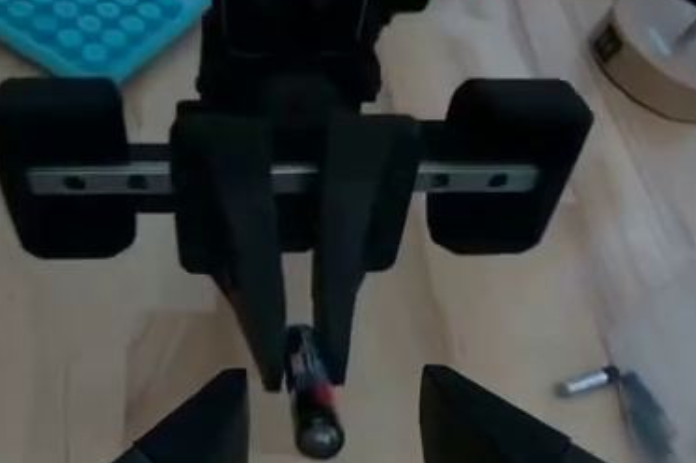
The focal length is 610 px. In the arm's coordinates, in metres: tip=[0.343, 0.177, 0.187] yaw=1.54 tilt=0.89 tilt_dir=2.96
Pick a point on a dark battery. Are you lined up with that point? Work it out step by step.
Dark battery: pixel (310, 404)
Spot straight below the gripper: (314, 404)
Gap right in the image ≈ -0.001 m
Gap up in the image ≈ 0.000 m
Image right, in the arm's axes = (cos(yaw), sin(yaw)) = (cos(1.54), sin(1.54)) = (0.031, 1.000)
Image up, in the arm's axes = (-sin(yaw), cos(yaw)) = (-1.000, 0.031)
Move = gap right × image right + gap up × image up = -0.001 × (0.031, 1.000) + 0.000 × (-1.000, 0.031) = (0.000, -0.001) m
New position = tip + move = (0.343, 0.177) + (0.000, -0.001) = (0.343, 0.176) m
Distance to move = √(0.000² + (-0.001)²) = 0.001 m
Lined up (within 0.02 m)? 0.001 < 0.02, so yes
